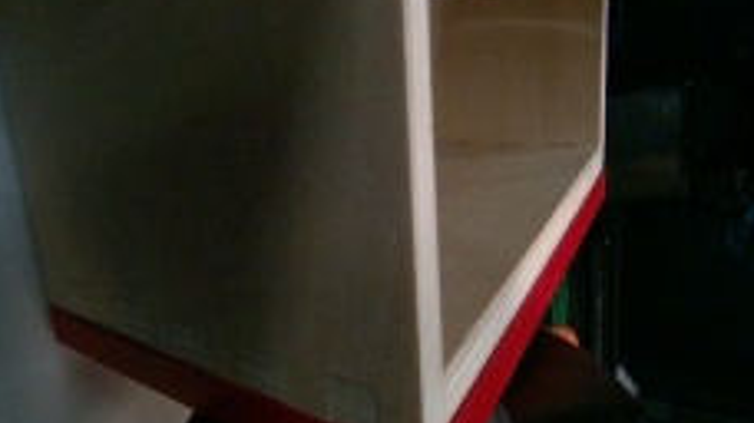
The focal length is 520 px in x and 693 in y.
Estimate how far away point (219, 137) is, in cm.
6.7
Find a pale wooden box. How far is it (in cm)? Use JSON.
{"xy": [279, 166], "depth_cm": 6.2}
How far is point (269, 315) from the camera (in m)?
0.068
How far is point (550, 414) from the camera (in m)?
0.076
